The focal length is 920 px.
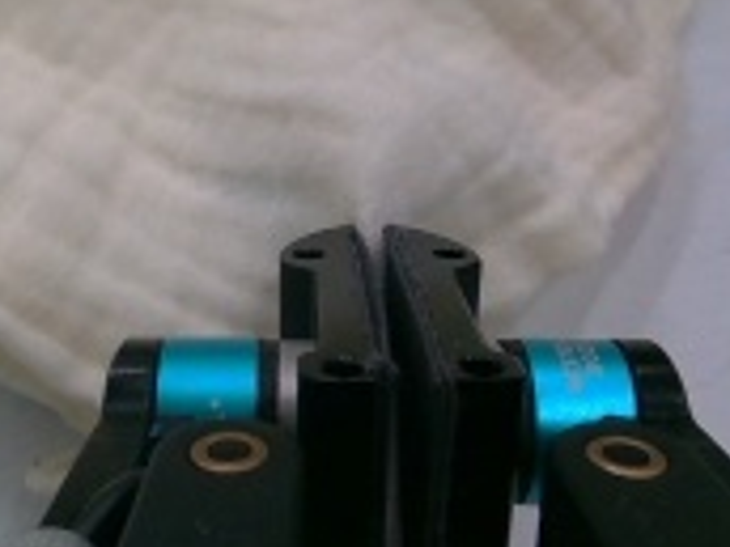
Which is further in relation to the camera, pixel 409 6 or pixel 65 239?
pixel 409 6

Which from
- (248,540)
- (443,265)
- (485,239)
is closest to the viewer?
(248,540)

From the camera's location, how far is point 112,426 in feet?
0.248

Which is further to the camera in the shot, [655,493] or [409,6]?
[409,6]

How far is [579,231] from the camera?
0.117m

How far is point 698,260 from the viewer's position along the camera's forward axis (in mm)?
150

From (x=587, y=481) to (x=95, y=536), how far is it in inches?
1.42

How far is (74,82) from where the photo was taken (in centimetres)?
11.1

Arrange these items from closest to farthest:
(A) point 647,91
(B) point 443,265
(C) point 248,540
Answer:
1. (C) point 248,540
2. (B) point 443,265
3. (A) point 647,91

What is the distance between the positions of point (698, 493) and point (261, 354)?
3.8 centimetres

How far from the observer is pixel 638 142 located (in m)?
0.148

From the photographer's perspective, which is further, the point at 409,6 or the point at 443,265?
the point at 409,6

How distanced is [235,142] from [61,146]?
2.1 centimetres

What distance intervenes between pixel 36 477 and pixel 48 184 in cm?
4.3

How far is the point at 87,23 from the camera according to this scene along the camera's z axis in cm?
11.8

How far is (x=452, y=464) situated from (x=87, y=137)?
5.8 cm

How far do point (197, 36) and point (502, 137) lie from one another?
0.140ft

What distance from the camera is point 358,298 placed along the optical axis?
0.090 meters

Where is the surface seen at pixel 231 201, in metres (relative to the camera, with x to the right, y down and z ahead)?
(-0.016, -0.008, 0.107)

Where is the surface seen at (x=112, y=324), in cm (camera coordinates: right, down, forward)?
(-2.7, 0.5, 9.6)

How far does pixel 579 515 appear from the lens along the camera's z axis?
0.221ft

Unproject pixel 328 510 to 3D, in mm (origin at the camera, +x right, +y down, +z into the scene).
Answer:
(-3, 20, 79)

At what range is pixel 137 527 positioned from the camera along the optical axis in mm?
60
